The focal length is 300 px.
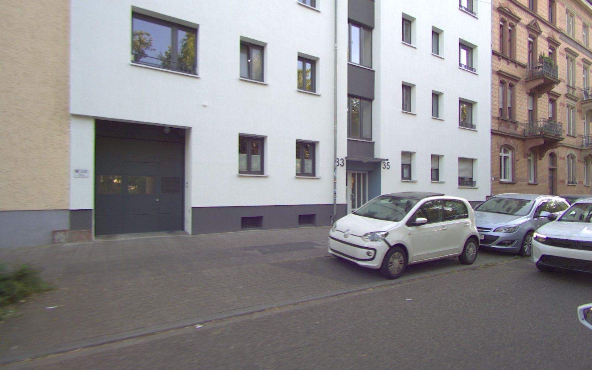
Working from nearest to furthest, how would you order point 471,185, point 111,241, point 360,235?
point 360,235, point 111,241, point 471,185

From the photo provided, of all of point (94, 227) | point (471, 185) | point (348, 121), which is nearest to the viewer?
point (94, 227)

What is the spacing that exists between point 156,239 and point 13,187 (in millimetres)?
3218

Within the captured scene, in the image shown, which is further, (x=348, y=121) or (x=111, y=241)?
(x=348, y=121)

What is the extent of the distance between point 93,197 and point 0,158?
6.99ft

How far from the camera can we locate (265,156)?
33.0ft

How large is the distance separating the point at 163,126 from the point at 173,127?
665 mm

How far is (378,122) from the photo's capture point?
12756mm

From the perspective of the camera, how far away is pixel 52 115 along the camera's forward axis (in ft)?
23.7

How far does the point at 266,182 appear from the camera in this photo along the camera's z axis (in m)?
10.0

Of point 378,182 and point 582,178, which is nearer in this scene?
point 378,182

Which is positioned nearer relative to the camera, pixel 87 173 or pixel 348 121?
pixel 87 173

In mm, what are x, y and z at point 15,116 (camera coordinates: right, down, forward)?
(-6397, -1533, 6877)

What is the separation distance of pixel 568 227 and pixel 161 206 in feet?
32.6

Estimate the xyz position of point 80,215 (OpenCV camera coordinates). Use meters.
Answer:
(-5.40, 0.66, 7.51)

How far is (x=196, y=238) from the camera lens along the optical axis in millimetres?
8070

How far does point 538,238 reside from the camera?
5.67m

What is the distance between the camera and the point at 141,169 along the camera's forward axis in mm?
9094

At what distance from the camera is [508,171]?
62.5 feet

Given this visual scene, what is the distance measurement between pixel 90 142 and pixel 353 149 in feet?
29.3

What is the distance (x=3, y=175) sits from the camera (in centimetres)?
677

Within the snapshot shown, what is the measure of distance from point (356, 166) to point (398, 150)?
7.34 ft

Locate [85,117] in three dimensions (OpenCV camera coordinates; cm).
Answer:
(-530, -166, 757)
